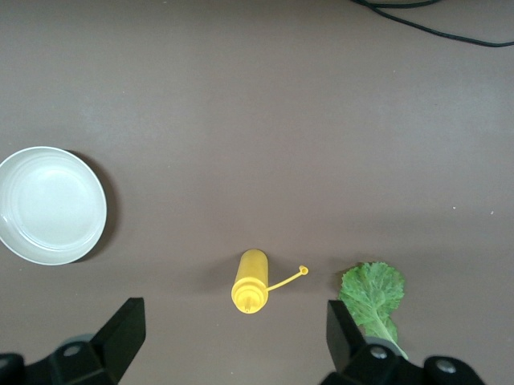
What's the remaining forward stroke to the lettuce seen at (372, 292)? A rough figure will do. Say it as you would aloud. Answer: three hundred thirty-nine millimetres
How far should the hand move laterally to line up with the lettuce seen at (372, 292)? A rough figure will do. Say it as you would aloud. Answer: right: two hundred four millimetres
